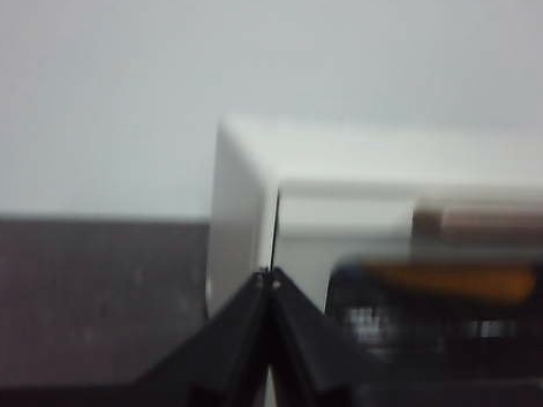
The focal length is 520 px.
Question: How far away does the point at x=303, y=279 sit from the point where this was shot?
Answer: About 11.1in

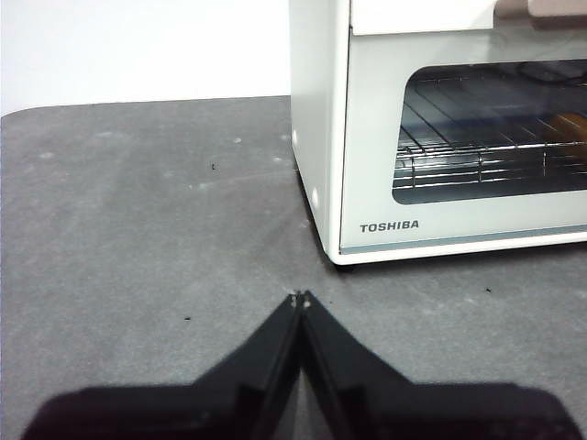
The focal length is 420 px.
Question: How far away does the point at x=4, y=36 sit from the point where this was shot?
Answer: About 23.2in

